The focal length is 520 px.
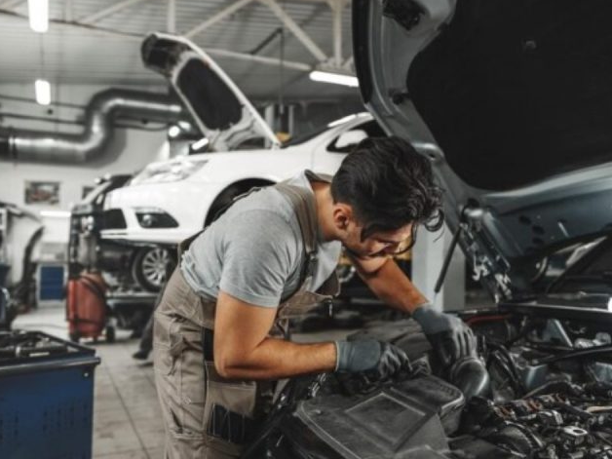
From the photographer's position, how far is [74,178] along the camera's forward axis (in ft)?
35.7

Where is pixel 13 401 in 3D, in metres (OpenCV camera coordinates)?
(-0.97, 0.57, 1.71)

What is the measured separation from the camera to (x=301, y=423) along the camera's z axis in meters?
1.05

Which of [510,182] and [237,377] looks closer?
[237,377]

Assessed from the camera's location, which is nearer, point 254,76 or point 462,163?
point 462,163

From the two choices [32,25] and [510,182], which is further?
[32,25]

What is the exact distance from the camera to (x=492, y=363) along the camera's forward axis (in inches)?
58.3

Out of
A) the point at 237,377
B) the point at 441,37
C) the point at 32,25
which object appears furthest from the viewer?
the point at 32,25

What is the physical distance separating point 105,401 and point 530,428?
10.7ft

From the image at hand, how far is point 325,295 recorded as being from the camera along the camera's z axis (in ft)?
4.59

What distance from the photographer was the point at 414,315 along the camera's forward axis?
4.89ft

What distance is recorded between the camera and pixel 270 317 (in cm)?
112

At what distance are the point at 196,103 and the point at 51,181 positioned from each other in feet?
24.1

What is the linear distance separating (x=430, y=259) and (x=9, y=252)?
9.03 metres

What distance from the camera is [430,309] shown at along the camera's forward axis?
146 centimetres

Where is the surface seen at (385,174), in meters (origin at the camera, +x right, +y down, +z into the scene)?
(0.17, -0.12, 1.09)

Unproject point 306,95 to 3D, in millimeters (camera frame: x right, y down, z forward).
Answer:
(14, -2943, 11348)

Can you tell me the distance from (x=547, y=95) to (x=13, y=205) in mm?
10964

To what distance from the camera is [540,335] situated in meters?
1.77

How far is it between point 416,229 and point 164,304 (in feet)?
2.31

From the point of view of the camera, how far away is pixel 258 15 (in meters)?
7.61

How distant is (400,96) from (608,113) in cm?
58

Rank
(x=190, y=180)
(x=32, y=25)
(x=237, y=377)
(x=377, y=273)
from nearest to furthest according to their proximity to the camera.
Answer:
(x=237, y=377) < (x=377, y=273) < (x=190, y=180) < (x=32, y=25)
